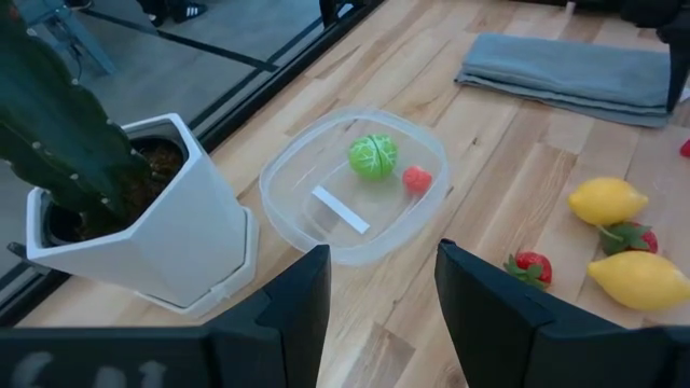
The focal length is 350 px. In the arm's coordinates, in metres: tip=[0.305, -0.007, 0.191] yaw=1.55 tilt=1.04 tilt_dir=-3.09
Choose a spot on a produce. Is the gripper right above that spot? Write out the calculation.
Produce: pixel (636, 275)
Spot straight below the gripper: below the image
Offset right in the image ~ 0.180 m
Offset up in the image ~ 0.061 m
Image right, in the arm's axes = (cos(yaw), sin(yaw)) = (cos(1.55), sin(1.55)) = (0.021, 1.000)
Image up, in the arm's axes = (-sin(yaw), cos(yaw)) = (-1.000, 0.021)
Move = offset right * image right + offset up * image up = 0.180 * (0.021, 1.000) + 0.061 * (-1.000, 0.021) = (-0.057, 0.181) m
New position = tip + move = (0.305, -0.007) + (-0.057, 0.181) = (0.248, 0.174) m
Distance to move = sqrt((-0.057)**2 + 0.181**2) = 0.190 m
Lined up (within 0.02 m)? 0.190 >= 0.02, so no
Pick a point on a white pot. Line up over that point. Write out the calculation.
White pot: pixel (180, 258)
Spot straight below the gripper: below the image
Offset right in the image ~ -0.159 m
Offset up in the image ~ 0.080 m
Image right, in the arm's axes = (cos(yaw), sin(yaw)) = (cos(1.55), sin(1.55)) = (0.021, 1.000)
Image up, in the arm's axes = (-sin(yaw), cos(yaw)) = (-1.000, 0.021)
Move = offset right * image right + offset up * image up = -0.159 * (0.021, 1.000) + 0.080 * (-1.000, 0.021) = (-0.083, -0.157) m
New position = tip + move = (0.305, -0.007) + (-0.083, -0.157) = (0.222, -0.164) m
Distance to move = sqrt((-0.083)**2 + (-0.157)**2) = 0.178 m
Lined up to begin with (within 0.02 m)? 0.178 >= 0.02, so no
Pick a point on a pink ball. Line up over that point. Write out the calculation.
Pink ball: pixel (417, 178)
Spot straight below the gripper: below the image
Offset right in the image ~ 0.037 m
Offset up in the image ~ 0.182 m
Image right, in the arm's axes = (cos(yaw), sin(yaw)) = (cos(1.55), sin(1.55)) = (0.021, 1.000)
Image up, in the arm's axes = (-sin(yaw), cos(yaw)) = (-1.000, 0.021)
Move = offset right * image right + offset up * image up = 0.037 * (0.021, 1.000) + 0.182 * (-1.000, 0.021) = (-0.181, 0.041) m
New position = tip + move = (0.305, -0.007) + (-0.181, 0.041) = (0.124, 0.034) m
Distance to move = sqrt((-0.181)**2 + 0.041**2) = 0.186 m
Lined up to begin with (within 0.02 m)? 0.186 >= 0.02, so no
